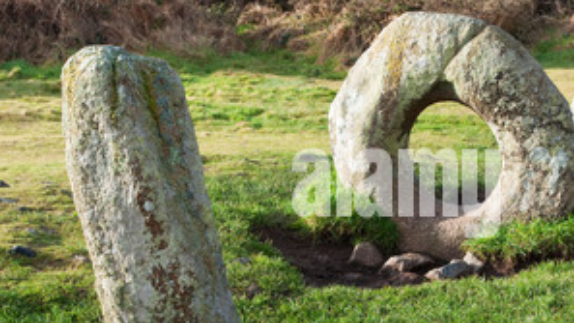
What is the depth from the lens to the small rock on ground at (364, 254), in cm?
840.6
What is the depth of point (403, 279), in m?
7.90
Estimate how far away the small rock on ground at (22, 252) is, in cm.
737.1
